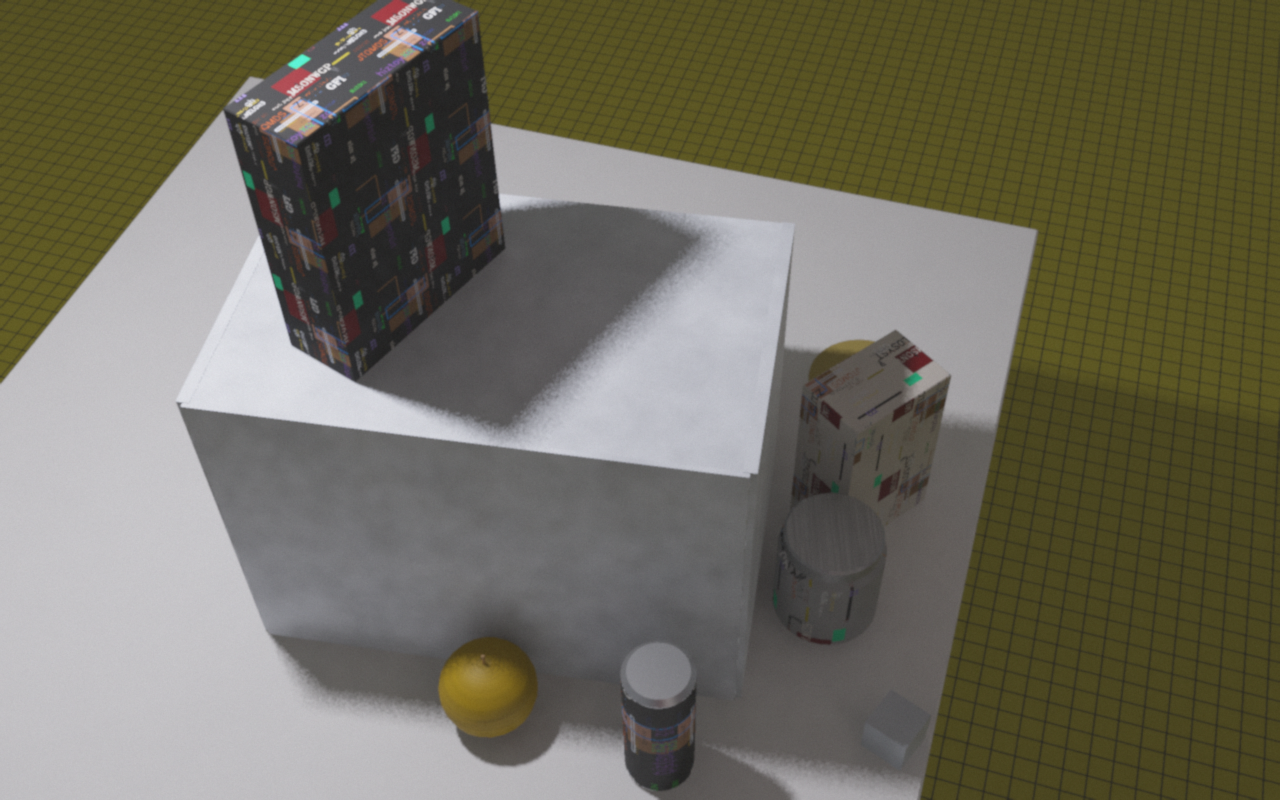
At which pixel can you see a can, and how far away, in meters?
(659, 714), 0.995 meters

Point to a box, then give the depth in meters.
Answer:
[872, 427], 1.109 meters

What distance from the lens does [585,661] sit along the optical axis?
113.0 centimetres

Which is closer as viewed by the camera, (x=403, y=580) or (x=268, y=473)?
(x=268, y=473)

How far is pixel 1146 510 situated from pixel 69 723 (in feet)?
4.787

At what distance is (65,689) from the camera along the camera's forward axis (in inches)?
45.38

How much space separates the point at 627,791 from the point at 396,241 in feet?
1.468

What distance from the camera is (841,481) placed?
1.157 meters

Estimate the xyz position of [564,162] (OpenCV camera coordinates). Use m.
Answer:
(-0.082, -0.257, 1.568)

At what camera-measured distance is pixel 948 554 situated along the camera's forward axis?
1.224 meters

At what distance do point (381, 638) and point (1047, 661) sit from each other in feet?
3.378

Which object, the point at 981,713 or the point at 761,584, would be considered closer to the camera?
the point at 761,584

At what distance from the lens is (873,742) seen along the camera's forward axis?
3.591 feet

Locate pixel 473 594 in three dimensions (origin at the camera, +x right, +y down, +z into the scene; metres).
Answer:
(-0.125, 0.145, 1.084)

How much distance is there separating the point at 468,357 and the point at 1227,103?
6.774 ft

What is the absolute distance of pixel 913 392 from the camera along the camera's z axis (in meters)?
1.126

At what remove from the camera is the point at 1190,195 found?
245.2cm

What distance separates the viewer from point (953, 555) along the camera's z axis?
1.224 m
